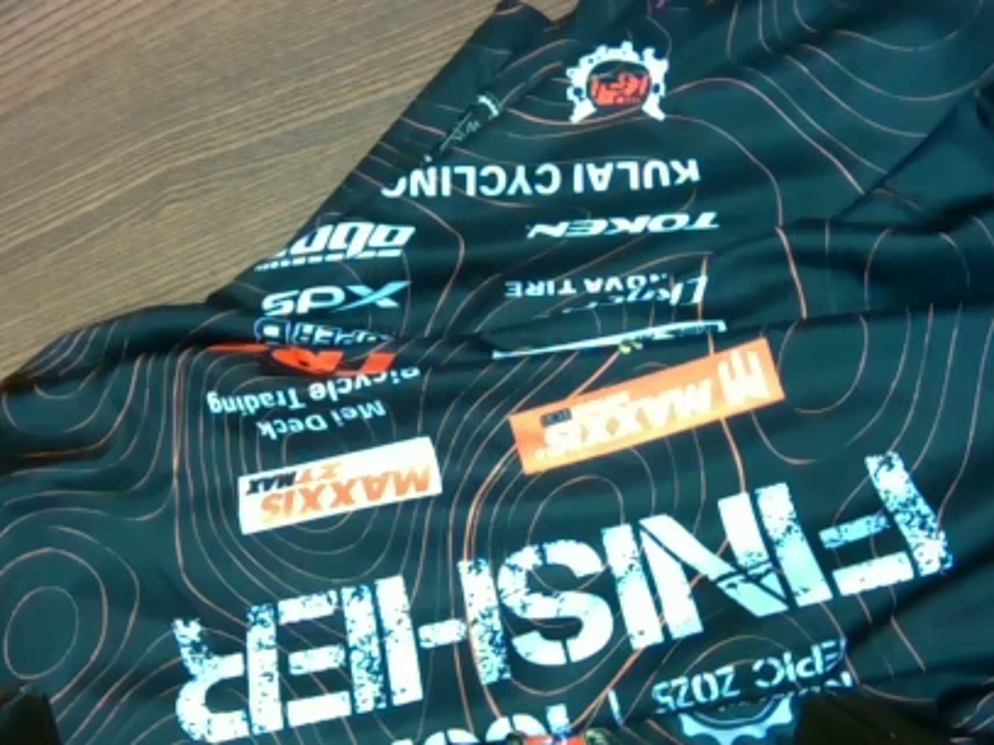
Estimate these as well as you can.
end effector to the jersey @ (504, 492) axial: 0.21 meters
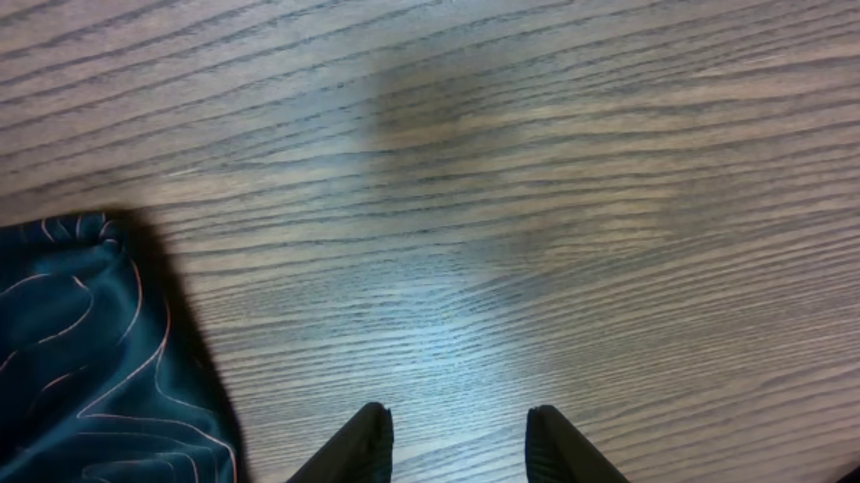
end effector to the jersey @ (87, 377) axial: 0.09 meters
